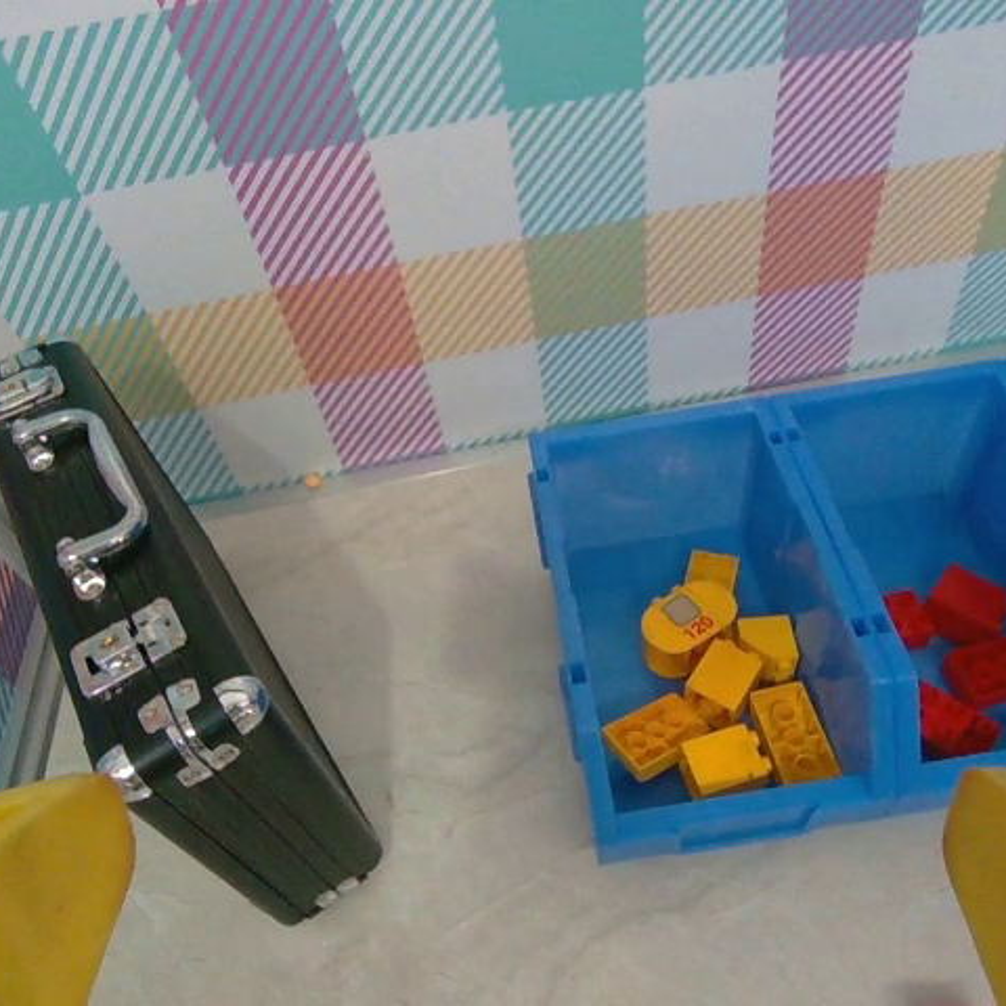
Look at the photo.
from the camera's view, the black latched case near 189,711 is, relative to the orange-yellow brick near 646,738, on the left.
the black latched case near 189,711 is the destination; in depth from the camera, the orange-yellow brick near 646,738 goes closer
